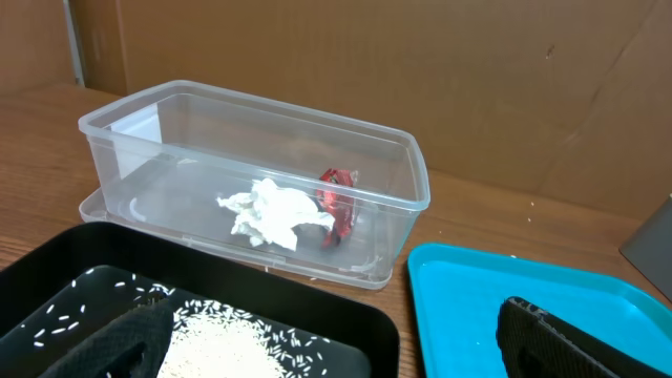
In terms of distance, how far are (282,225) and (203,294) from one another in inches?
3.50

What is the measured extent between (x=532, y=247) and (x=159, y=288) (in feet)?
1.494

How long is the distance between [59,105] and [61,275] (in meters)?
0.415

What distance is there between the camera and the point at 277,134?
0.452 m

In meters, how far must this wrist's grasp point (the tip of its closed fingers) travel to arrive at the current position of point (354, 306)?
0.175

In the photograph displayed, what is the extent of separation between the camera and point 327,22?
1.719 ft

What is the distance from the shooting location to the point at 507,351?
91mm

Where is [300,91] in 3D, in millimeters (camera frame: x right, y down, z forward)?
(-62, -168, 583)

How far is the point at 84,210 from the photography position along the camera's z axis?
13.09 inches

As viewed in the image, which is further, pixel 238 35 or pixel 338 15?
pixel 238 35

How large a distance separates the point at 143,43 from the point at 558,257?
2.387ft

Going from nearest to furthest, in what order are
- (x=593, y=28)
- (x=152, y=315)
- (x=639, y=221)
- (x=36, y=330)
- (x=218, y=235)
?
(x=152, y=315) < (x=36, y=330) < (x=218, y=235) < (x=593, y=28) < (x=639, y=221)

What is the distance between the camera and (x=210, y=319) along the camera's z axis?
10.47 inches

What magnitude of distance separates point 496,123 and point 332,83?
0.924ft

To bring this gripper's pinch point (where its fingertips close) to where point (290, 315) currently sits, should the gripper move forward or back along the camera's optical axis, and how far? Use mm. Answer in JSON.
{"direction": "forward", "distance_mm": 180}

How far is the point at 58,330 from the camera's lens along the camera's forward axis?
235 mm

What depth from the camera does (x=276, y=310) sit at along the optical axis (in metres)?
0.276

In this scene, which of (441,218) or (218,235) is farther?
(441,218)

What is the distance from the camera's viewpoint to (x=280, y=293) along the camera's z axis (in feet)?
0.885

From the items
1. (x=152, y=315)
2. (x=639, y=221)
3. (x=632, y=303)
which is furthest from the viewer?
(x=639, y=221)

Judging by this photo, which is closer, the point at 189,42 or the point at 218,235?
the point at 218,235

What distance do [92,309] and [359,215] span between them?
21.8 cm

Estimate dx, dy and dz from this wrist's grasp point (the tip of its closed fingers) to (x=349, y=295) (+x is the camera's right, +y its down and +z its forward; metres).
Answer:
(0.012, 0.067, 0.229)

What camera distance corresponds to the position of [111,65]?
0.608 m

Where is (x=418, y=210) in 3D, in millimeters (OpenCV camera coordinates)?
(67, 17, 282)

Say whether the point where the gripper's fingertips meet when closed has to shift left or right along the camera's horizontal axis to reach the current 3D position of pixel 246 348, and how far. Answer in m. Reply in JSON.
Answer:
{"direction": "left", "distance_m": 0.067}

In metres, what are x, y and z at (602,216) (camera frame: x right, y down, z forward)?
(0.469, 0.047, 0.598)
